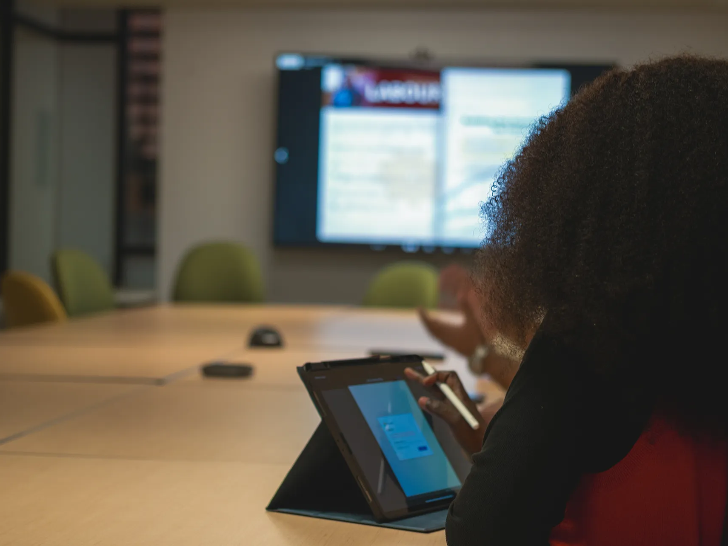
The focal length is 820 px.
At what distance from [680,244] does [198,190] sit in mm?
5478

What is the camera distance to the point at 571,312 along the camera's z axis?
693mm

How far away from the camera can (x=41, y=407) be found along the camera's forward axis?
5.32ft

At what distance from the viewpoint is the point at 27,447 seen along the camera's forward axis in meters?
1.30

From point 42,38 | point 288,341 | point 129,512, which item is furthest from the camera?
point 42,38

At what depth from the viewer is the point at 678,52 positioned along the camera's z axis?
0.79 m

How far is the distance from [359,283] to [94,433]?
442 cm

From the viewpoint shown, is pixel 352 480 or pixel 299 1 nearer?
pixel 352 480

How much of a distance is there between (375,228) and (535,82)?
1419 mm

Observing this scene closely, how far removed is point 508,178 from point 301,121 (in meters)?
4.86

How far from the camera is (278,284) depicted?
5863 millimetres

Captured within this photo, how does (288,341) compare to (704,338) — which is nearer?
(704,338)

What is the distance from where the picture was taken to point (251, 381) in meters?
2.01

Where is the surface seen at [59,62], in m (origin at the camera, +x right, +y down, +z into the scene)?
(-2.61, -1.81, 7.07)

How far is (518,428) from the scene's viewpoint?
27.5 inches

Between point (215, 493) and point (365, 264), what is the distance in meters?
4.70

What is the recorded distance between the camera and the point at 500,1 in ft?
18.0

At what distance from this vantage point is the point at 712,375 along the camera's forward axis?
2.30 ft

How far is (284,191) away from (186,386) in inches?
149

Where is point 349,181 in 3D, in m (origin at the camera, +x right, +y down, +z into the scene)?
(-0.10, -0.62, 5.53)

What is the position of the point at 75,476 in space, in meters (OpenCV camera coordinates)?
(-0.40, 0.28, 1.14)

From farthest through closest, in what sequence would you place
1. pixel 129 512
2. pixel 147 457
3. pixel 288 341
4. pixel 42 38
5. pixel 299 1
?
1. pixel 42 38
2. pixel 299 1
3. pixel 288 341
4. pixel 147 457
5. pixel 129 512
